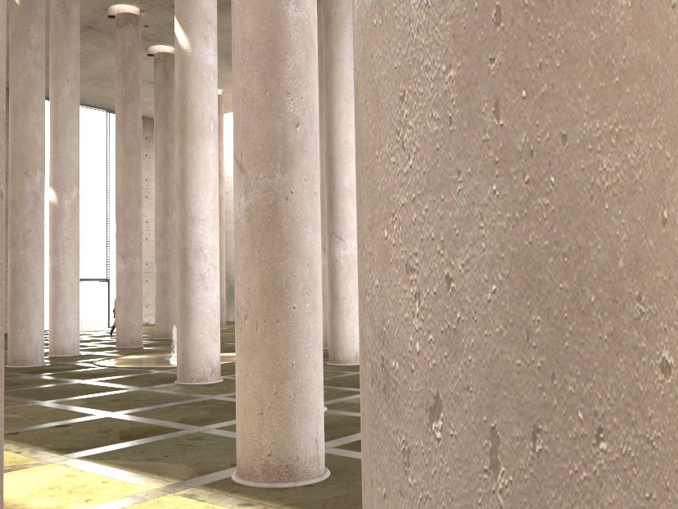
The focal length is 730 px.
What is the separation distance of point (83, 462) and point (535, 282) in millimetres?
6813

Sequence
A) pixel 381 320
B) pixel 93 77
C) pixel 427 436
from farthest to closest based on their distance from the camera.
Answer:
pixel 93 77
pixel 381 320
pixel 427 436

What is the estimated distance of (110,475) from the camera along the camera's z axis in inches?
262

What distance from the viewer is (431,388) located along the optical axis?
1.43 m

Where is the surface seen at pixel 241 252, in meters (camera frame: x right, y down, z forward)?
(-0.86, -0.01, 6.42)

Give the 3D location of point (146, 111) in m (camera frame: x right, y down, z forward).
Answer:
(-9.49, -7.01, 35.60)

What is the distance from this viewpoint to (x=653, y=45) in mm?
1400

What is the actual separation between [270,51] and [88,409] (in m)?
6.48

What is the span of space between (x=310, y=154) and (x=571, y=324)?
209 inches

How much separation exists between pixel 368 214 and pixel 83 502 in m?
5.15

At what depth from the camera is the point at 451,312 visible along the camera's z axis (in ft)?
4.63

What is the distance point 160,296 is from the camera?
25.7m

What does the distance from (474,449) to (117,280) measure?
71.6 feet

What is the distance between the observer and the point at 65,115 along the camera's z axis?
19.7 m

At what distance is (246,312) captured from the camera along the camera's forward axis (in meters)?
6.36

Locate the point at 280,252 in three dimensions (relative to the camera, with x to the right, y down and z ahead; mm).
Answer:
(-508, -14, 6292)

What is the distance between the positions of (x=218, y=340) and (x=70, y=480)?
6.92 m

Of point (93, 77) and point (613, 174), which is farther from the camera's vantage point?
point (93, 77)

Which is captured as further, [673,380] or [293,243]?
[293,243]

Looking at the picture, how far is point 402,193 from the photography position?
59.0 inches

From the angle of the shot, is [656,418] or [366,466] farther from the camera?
[366,466]

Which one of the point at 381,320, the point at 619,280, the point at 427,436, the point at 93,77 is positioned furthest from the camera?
the point at 93,77

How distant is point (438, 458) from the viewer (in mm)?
1420
